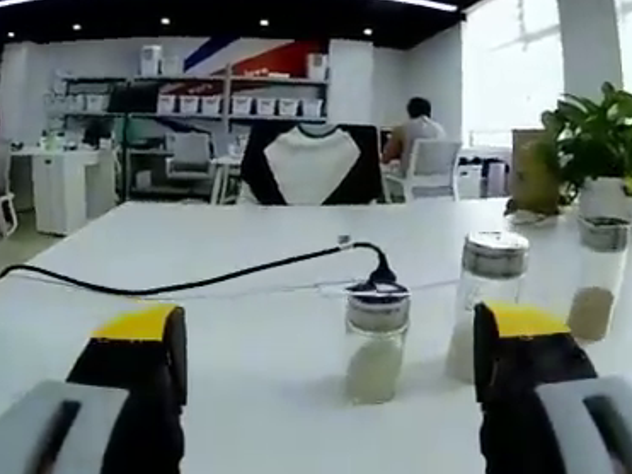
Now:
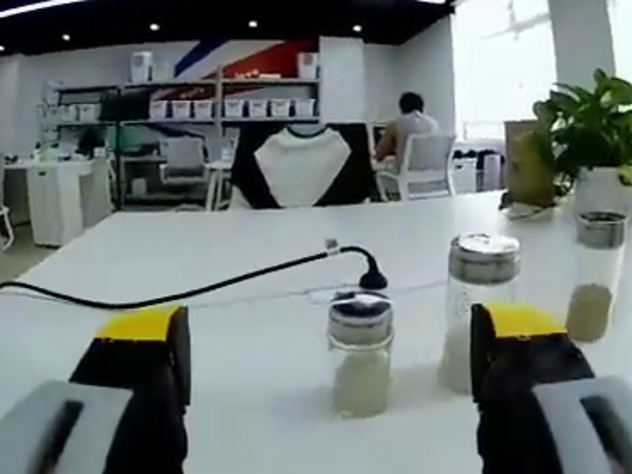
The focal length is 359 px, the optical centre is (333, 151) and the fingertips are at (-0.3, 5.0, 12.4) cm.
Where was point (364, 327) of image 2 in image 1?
[382, 313]
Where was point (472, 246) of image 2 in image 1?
[484, 241]
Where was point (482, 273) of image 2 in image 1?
[494, 267]
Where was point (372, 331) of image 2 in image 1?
[389, 318]
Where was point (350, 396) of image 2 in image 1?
[361, 384]
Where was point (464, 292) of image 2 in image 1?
[475, 286]
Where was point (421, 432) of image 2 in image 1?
[428, 421]
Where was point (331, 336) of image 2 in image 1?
[349, 322]
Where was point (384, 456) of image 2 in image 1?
[393, 442]
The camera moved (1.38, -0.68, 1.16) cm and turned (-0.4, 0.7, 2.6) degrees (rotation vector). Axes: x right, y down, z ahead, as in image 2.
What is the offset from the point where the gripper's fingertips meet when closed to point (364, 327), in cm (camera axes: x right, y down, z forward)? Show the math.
Same point in image 1: (382, 313)
Lens distortion: significant, but it mostly cancels in the depth
With the camera's turn undone = (382, 313) rotated by (0.4, -0.7, -2.6) degrees = (385, 307)
Shift in x = 385 - 364 = 21 px
Pixels from centre = 385 - 333 = 52 px
Depth = (focal length · move right - pixels from centre · move ahead) / shift = (359 · 1.38 - 52 · 1.16) / 21 = (495.42 - 60.32) / 21 = 435.1 / 21 = 20.7 cm
Right of the camera ≈ 1.9 cm
Down from the camera ≈ 11.2 cm
Offset = (right, down, depth) - fingertips = (1.9, 11.2, 20.7) - (-0.3, 5.0, 12.4) = (2.2, 6.2, 8.3) cm
Would the fingertips close on that exact spot? no
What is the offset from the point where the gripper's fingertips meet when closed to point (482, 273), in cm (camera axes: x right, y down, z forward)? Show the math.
Same point in image 1: (494, 267)
Lens distortion: significant, but it mostly cancels in the depth
With the camera's turn undone = (494, 267) rotated by (0.4, -0.7, -2.6) degrees = (493, 256)
Shift in y = 256 - 273 = -17 px
Pixels from centre = 256 - 151 = 105 px
Depth = (focal length · move down - pixels from centre · move ahead) / shift = (359 · (-0.68) - 105 · 1.16) / (-17) = (-244.12 - 121.8) / (-17) = -365.92 / (-17) = 21.5 cm
Right of the camera ≈ 9.9 cm
Down from the camera ≈ 8.2 cm
Offset = (right, down, depth) - fingertips = (9.9, 8.2, 21.5) - (-0.3, 5.0, 12.4) = (10.2, 3.2, 9.1) cm
Would the fingertips close on that exact spot? no
